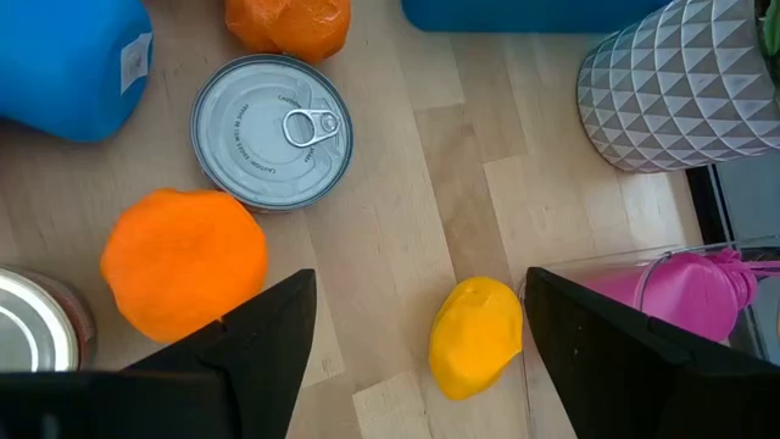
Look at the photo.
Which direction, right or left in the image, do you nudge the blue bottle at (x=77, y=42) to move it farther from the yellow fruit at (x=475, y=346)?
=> left
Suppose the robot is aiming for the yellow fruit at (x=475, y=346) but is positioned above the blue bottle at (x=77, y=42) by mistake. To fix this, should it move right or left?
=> right
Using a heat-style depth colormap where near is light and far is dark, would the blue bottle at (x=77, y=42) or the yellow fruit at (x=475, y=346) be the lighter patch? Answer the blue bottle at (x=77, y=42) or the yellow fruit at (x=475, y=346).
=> the blue bottle
